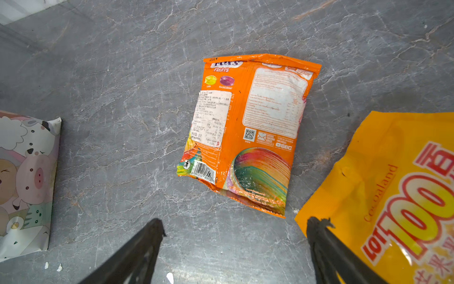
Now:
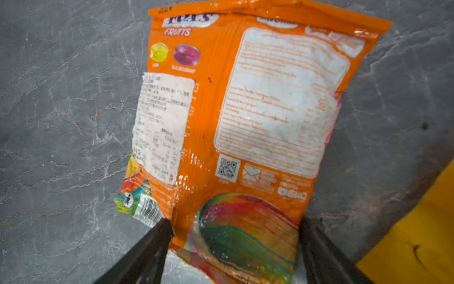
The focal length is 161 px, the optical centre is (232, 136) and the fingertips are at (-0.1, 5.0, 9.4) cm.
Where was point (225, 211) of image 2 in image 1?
[248, 157]
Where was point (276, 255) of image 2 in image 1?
[277, 181]
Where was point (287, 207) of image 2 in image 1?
[281, 153]
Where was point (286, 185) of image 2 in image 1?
[280, 141]
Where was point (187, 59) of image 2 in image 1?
[227, 83]
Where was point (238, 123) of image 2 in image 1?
[254, 111]
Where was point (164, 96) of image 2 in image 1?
[215, 101]
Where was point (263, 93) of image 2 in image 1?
[266, 97]
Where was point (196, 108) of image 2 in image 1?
[233, 105]
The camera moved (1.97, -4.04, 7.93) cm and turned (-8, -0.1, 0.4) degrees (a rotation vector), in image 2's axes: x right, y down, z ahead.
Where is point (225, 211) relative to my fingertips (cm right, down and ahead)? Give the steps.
In image 1: (248, 157)
Lens distortion: small
Corrected for the turn = (248, 157) rotated by (8, 0.1, -0.4) degrees = (248, 134)
Shift in y = 134 - 211 = -77 px
Pixels from centre = 134 - 136 = -2 px
Depth = (focal length · move down - pixels from centre · move ahead) / shift = (161 · (-4.04) - (-2) · 7.93) / (-77) = (-650.44 - (-15.86)) / (-77) = -634.58 / (-77) = 8.2 cm
Right of the camera ≈ -0.4 cm
Down from the camera ≈ 3.6 cm
From the fingertips = (right, down, depth) - fingertips = (-0.4, 3.6, 8.2) - (-0.1, 5.0, 9.4) = (-0.3, -1.4, -1.2) cm
Between the fingers? no
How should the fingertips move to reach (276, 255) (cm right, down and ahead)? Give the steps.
In image 1: (277, 181)
Lens distortion: small
Corrected for the turn = (277, 181) rotated by (8, 0.1, -0.4) degrees = (276, 157)
Shift in y = 157 - 255 = -98 px
Pixels from centre = 157 - 136 = 21 px
Depth = (focal length · move down - pixels from centre · move ahead) / shift = (161 · (-4.04) - 21 · 7.93) / (-98) = (-650.44 - 166.53) / (-98) = -816.97 / (-98) = 8.3 cm
Right of the camera ≈ 2.2 cm
Down from the camera ≈ 5.8 cm
From the fingertips = (right, down, depth) - fingertips = (2.2, 5.8, 8.3) - (-0.1, 5.0, 9.4) = (2.3, 0.8, -1.1) cm
Between the fingers? maybe
